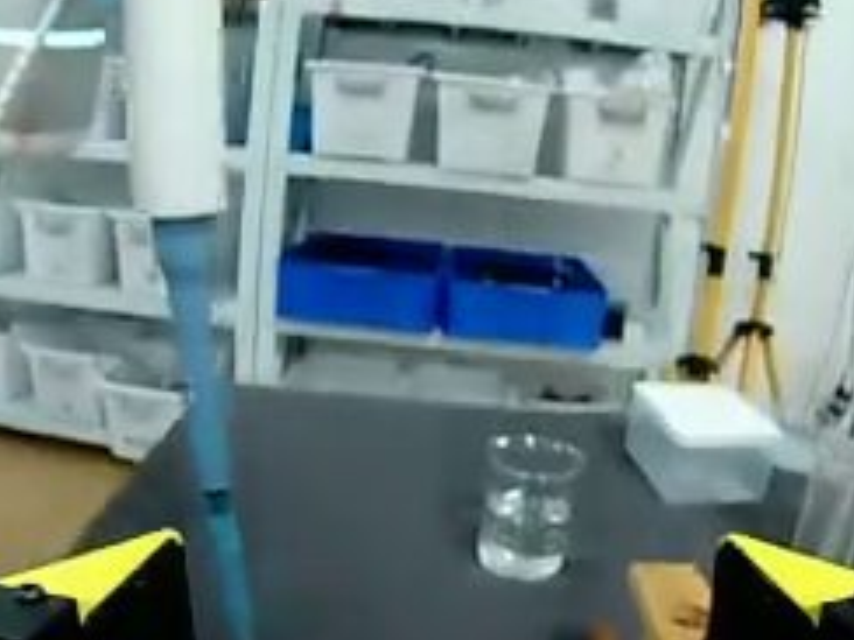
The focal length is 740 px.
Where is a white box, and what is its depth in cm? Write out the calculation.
Position in the image: (491, 113)
Edges: (439, 122), (540, 129)
Size in the image = √((540 − 439)² + (129 − 122)²) = 101 px
Physical size ≈ 24.6 cm
Depth = focal length × physical size / size in the image = 740 × 24.6 / 101 = 180.2 cm
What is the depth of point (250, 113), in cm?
200.8
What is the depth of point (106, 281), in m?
1.99
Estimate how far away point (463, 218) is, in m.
2.44
